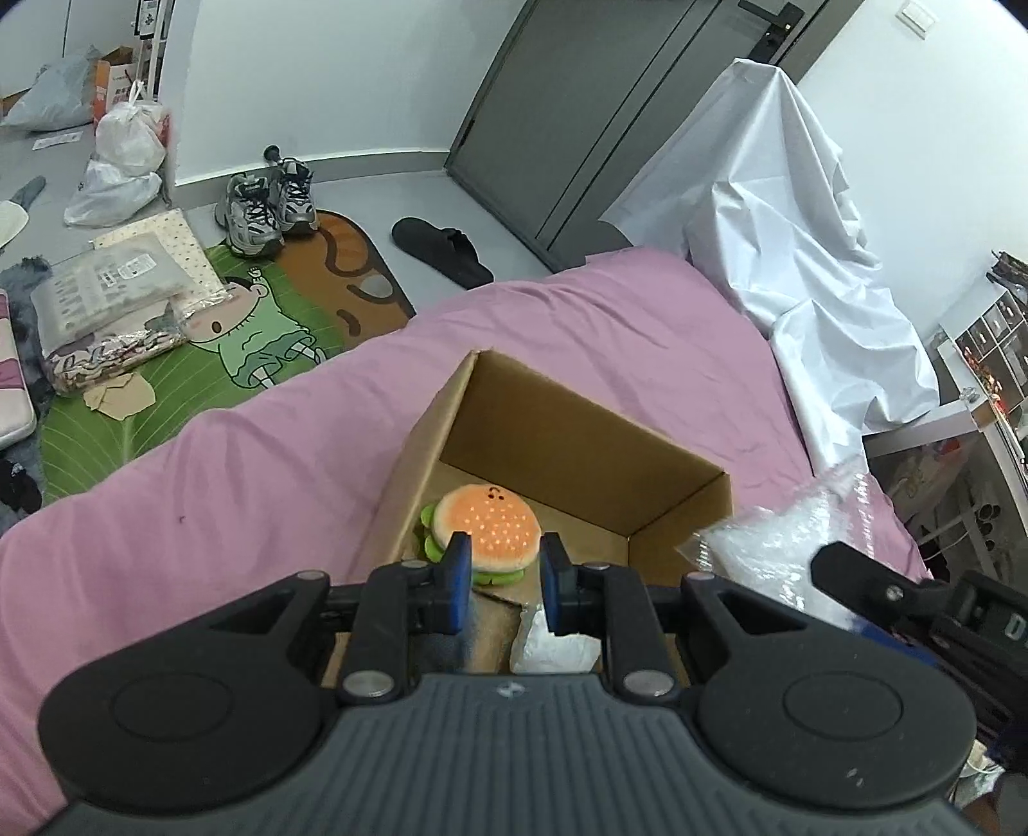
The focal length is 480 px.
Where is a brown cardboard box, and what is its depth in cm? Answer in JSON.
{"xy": [622, 494], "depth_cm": 26.6}
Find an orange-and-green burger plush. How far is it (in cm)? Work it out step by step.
Position in the image: (501, 523)
Opposite edges: (479, 485), (482, 584)
Apparent size = √((482 − 479)² + (584 − 485)²) = 99 px
True size ≈ 5.0 cm
Depth = focal length × true size / apparent size = 480 × 5.0 / 99 = 24.2 cm
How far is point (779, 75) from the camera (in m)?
0.49
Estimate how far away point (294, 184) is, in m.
0.90
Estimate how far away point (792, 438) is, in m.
0.48
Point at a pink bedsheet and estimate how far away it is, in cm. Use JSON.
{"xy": [265, 489], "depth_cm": 21.9}
